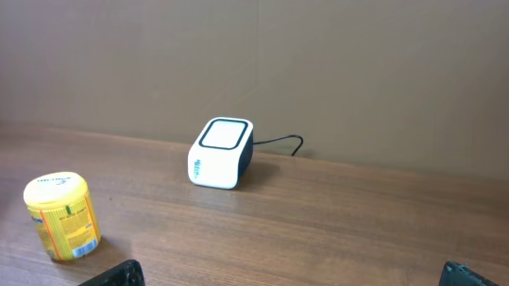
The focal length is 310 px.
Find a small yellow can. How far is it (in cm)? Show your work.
Location: (56, 193)
Edges: (49, 173), (77, 257)
Size in pixels = √((77 - 49)² + (257 - 173)²) = 89 px
Physical size ≈ 10.1 cm
Depth = focal length · physical size / size in pixels = 310 · 10.1 / 89 = 35.2 cm
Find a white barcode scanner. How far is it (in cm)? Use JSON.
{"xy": [220, 155], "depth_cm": 50.6}
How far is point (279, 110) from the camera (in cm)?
63.7
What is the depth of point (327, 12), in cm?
54.4
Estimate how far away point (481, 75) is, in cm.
53.3
